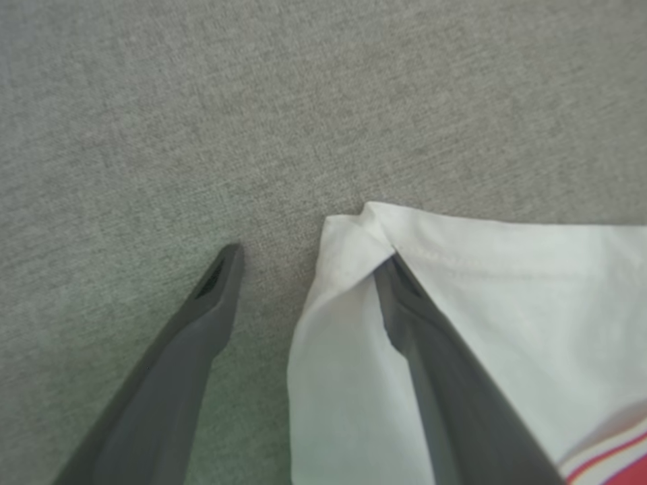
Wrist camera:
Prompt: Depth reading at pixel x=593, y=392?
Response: Around 11.3 cm

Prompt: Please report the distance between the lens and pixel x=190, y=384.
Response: Around 6.8 cm

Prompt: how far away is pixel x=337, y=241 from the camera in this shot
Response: Around 9.6 cm

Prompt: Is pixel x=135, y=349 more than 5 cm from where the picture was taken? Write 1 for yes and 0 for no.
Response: 1

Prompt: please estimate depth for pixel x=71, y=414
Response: Around 8.7 cm

